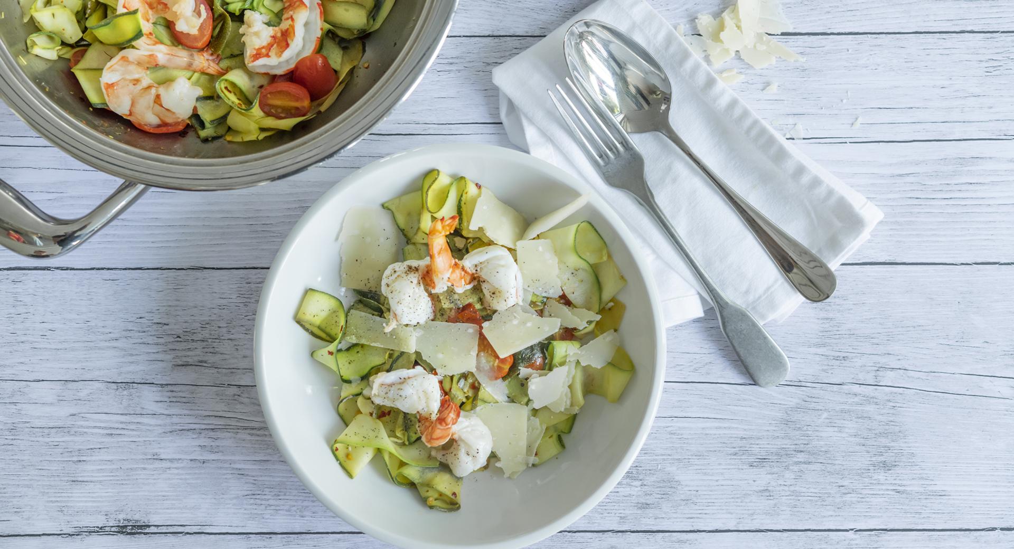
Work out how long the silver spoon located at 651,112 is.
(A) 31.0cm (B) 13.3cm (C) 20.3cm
(C) 20.3cm

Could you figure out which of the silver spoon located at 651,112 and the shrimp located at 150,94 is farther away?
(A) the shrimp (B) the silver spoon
(B) the silver spoon

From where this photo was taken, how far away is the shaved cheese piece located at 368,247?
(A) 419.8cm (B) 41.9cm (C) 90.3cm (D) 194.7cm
(B) 41.9cm

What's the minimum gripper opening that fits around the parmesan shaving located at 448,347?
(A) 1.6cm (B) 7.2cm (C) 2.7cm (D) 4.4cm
(C) 2.7cm

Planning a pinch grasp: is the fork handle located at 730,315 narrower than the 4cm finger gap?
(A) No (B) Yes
(B) Yes

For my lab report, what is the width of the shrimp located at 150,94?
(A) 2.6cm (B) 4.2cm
(B) 4.2cm

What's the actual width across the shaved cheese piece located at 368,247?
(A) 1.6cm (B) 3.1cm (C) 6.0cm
(B) 3.1cm

